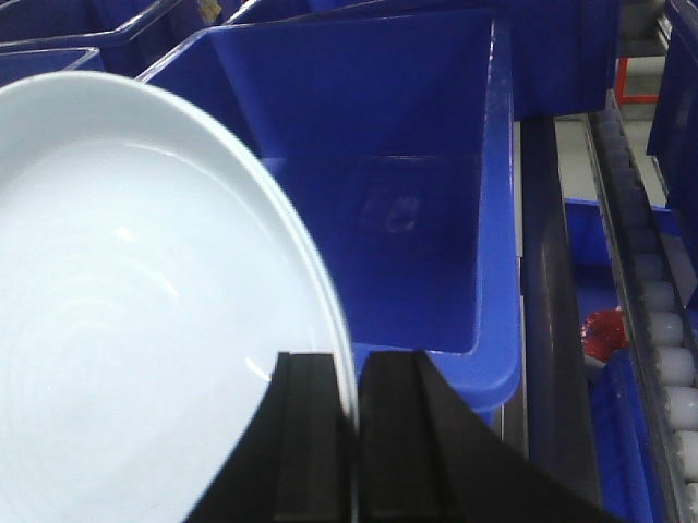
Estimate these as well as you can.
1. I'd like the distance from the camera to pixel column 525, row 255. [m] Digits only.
0.471
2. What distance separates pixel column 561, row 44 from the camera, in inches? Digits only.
23.4
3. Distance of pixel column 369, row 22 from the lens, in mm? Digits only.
578
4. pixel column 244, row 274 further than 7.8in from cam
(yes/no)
no
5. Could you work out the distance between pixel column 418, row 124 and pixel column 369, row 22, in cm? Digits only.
12.8
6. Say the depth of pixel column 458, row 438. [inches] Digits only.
3.2
